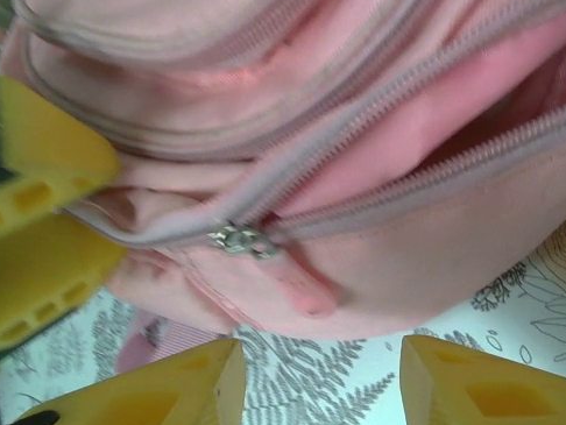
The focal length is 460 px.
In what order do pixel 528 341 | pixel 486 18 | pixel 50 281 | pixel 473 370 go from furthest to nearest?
1. pixel 50 281
2. pixel 528 341
3. pixel 486 18
4. pixel 473 370

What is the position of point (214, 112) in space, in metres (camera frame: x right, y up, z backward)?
(-0.020, 0.030, -0.138)

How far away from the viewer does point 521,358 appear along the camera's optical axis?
0.148 m

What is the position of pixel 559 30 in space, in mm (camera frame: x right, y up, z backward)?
(61, 40, -93)

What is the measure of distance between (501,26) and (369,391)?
138 millimetres

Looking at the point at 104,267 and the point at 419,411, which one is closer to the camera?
the point at 419,411

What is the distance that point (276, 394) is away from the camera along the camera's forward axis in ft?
0.658

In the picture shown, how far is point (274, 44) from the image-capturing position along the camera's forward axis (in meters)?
0.129

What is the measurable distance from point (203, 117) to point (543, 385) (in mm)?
111

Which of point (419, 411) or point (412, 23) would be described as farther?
point (412, 23)

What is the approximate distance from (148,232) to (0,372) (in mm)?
280

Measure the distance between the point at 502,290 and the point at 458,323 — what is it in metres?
0.020

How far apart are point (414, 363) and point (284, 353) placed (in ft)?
0.416

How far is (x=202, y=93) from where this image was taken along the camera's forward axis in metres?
0.143

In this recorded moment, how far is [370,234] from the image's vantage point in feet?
0.375

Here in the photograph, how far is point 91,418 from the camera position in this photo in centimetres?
6.6

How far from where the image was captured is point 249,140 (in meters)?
0.128

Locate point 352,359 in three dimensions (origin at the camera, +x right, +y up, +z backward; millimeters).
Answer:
(28, -59, -184)

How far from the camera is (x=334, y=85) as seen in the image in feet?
0.380

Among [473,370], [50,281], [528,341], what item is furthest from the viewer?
[50,281]

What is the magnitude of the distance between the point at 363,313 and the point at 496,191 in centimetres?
5.2

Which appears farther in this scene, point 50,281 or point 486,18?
point 50,281

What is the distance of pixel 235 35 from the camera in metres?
0.126
